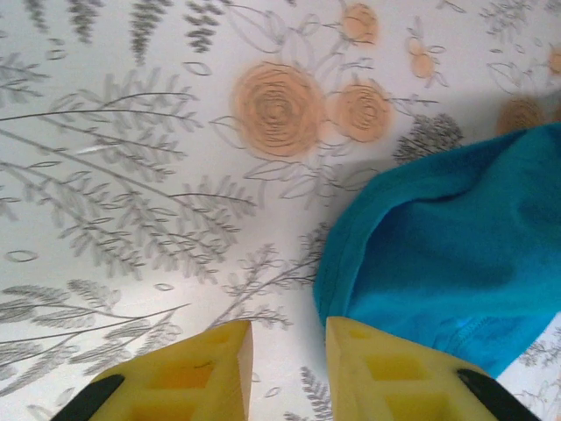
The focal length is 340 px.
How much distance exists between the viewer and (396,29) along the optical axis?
0.527 ft

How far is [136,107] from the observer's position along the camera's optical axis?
0.404 feet

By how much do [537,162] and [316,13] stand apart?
0.126m

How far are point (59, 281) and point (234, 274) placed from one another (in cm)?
6.2

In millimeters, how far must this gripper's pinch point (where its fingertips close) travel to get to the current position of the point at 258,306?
52

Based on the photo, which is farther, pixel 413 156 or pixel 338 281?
pixel 413 156

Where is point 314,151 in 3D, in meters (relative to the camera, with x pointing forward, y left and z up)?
(0.149, -0.013, 0.026)

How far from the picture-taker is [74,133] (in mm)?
117

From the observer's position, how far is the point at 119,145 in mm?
122

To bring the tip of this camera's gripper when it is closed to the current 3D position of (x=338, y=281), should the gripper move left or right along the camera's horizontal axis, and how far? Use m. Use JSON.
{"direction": "right", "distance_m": 0.020}

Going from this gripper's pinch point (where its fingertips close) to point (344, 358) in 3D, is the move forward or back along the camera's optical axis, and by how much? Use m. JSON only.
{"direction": "back", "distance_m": 0.024}

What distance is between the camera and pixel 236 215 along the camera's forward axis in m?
0.138

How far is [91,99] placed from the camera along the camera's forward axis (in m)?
0.118

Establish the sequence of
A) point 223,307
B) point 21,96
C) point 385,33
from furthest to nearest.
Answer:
1. point 385,33
2. point 223,307
3. point 21,96

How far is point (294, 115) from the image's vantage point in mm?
145

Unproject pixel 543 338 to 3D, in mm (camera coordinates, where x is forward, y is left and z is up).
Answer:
(210, -161, -79)

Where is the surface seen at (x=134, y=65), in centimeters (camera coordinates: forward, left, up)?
(12.2, 5.4, 5.3)

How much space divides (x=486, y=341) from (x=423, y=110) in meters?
0.124

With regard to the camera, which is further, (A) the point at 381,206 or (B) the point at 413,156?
(B) the point at 413,156

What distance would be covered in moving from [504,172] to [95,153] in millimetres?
176

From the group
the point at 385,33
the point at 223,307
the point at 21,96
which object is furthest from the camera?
the point at 385,33

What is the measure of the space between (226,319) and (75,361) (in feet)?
0.180

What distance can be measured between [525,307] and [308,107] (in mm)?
129

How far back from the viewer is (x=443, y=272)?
0.473 ft

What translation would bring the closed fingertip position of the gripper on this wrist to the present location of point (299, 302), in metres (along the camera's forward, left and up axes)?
(0.056, -0.005, -0.006)

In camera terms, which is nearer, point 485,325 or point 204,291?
point 204,291

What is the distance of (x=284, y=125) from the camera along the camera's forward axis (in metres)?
0.143
